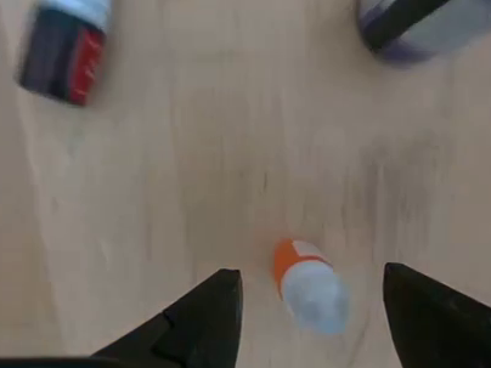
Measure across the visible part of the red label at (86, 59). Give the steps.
Real span ≈ 2.0 cm
Opposite edges: (76, 102), (93, 33)
Span in the image = sqrt((93 - 76)^2 + (102 - 33)^2) = 71 px
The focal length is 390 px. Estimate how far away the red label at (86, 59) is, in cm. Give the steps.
Distance from the camera = focal length * real span / span in the image = 390 * 2.0 / 71 = 11.0 cm
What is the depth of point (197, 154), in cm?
12.3
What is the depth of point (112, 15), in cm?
11.3
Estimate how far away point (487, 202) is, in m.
0.136
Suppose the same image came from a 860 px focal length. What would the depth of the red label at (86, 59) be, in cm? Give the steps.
Distance from the camera = focal length * real span / span in the image = 860 * 2.0 / 71 = 24.2 cm
